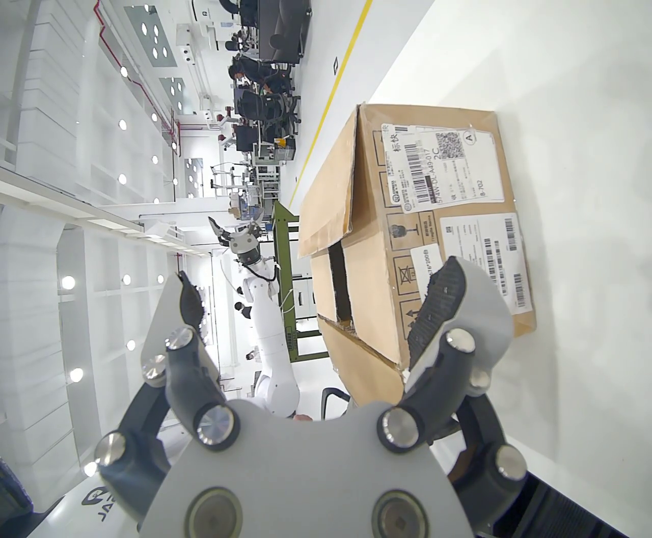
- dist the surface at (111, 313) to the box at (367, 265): 21.0 feet
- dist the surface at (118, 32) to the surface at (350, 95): 19.0 feet
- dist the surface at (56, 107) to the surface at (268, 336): 17.9 feet
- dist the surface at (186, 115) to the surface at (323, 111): 18.0 feet
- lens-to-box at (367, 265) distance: 0.8 feet
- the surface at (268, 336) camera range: 2.3 feet
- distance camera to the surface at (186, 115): 20.4 feet
